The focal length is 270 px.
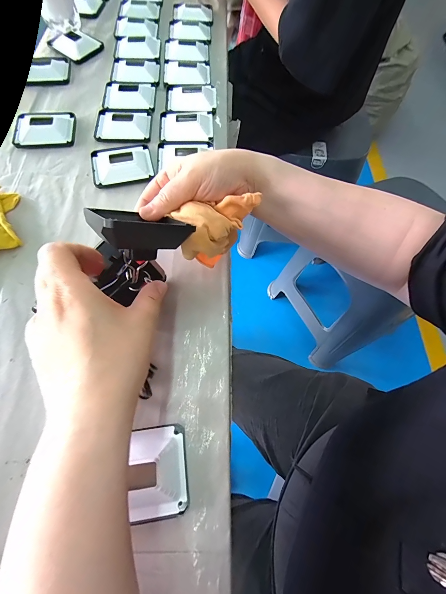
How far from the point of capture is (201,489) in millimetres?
229

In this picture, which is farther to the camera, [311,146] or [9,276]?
[311,146]

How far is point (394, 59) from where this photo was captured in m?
1.20

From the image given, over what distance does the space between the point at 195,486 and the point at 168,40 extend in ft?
2.30

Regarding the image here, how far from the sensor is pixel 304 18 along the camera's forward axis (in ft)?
1.55

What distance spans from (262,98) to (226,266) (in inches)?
23.41

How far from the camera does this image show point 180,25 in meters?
0.52

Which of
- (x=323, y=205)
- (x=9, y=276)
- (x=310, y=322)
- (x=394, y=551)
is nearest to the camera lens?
(x=394, y=551)

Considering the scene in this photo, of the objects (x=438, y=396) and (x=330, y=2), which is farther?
(x=330, y=2)

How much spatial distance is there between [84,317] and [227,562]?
0.725 ft

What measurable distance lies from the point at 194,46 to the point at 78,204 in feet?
1.25

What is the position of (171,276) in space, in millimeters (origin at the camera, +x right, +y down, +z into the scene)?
(-60, -24, 310)

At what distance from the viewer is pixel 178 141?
1.282 feet

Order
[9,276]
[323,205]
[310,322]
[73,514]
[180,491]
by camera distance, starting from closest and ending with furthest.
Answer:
1. [73,514]
2. [180,491]
3. [323,205]
4. [9,276]
5. [310,322]

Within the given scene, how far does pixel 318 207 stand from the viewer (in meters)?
0.26

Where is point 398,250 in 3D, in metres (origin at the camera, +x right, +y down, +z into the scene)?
(0.170, -0.045, 0.260)

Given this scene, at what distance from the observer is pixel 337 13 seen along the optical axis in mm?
472

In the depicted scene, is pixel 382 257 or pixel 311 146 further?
pixel 311 146

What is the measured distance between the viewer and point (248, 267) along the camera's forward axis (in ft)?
3.63

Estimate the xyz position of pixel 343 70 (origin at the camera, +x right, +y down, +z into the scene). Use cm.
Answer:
(25.3, -47.7, 56.7)

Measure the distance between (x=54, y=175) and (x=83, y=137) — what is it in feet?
0.26

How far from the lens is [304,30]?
487mm

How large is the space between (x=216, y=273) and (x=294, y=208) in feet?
0.35
